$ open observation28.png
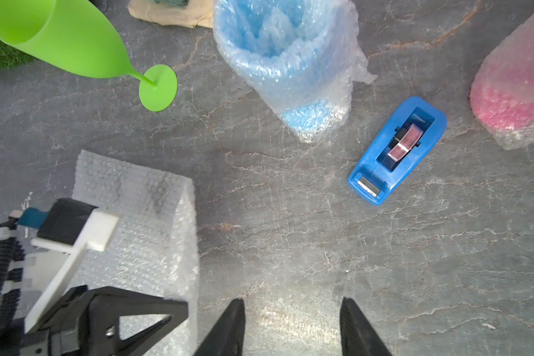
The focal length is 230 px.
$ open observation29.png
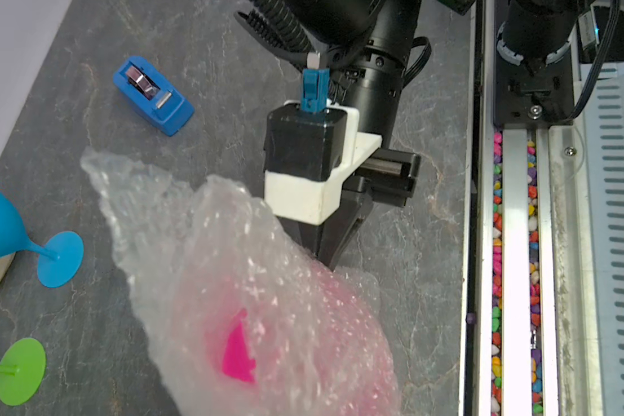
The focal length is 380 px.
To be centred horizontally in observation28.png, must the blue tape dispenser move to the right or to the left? left
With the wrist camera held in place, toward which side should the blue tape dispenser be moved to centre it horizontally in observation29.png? right
